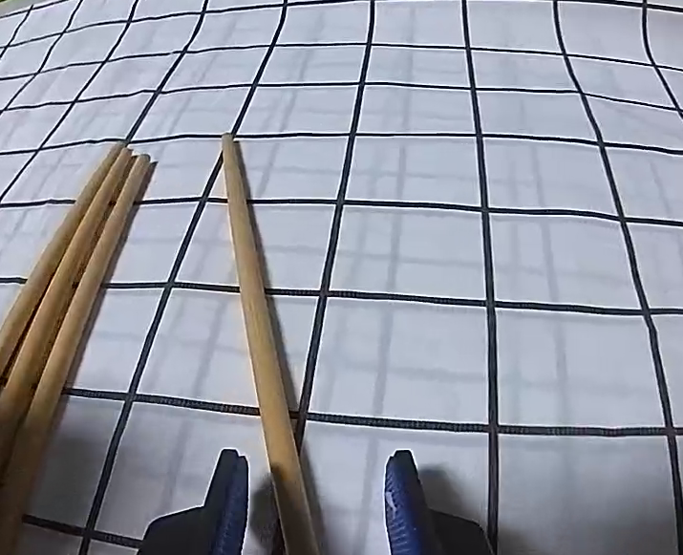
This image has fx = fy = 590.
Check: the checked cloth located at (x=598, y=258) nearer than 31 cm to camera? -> Yes
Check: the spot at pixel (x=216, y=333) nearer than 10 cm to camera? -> No
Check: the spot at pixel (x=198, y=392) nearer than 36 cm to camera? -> Yes
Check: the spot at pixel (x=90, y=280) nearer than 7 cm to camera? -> No
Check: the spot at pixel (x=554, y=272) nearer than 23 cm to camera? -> Yes
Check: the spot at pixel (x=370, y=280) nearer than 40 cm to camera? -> Yes
